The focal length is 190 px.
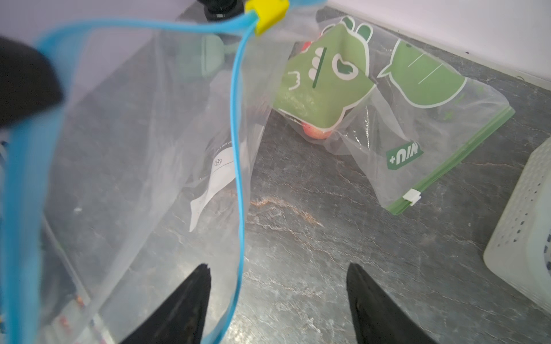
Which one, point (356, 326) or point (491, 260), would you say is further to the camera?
point (491, 260)

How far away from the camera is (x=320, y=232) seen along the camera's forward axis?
28.9cm

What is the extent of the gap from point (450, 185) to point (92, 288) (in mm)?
567

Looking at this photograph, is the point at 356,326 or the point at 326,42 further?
the point at 326,42

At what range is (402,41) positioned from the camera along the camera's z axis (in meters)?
0.273

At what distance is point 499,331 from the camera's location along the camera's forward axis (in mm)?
227

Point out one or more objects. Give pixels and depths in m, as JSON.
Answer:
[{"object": "printed bag", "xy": [417, 89], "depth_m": 0.258}]

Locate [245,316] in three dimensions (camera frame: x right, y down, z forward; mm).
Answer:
(-43, 188, 262)

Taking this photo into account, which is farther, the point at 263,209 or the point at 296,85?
the point at 263,209

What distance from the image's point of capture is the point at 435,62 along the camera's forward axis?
266mm

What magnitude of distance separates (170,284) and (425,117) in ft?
1.378

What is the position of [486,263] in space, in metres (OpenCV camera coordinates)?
(0.267, 0.115, 0.245)

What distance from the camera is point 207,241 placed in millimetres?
303

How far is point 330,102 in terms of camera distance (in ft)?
0.918

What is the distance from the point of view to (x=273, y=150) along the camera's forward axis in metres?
0.346

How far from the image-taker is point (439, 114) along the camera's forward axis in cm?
25.2

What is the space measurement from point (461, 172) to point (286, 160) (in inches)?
10.55

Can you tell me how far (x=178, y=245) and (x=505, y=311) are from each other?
440 mm
